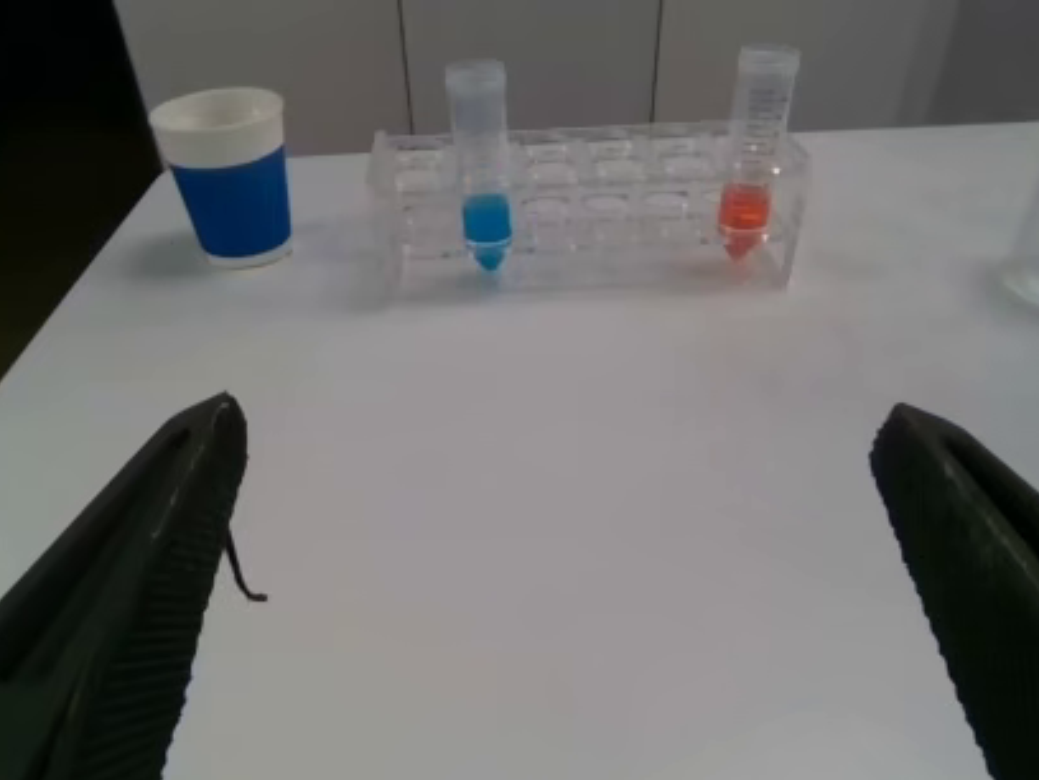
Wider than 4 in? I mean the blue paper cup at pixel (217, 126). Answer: Nope.
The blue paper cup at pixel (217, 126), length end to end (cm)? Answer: 10.7 cm.
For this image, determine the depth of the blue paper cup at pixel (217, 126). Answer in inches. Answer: 19.8 in.
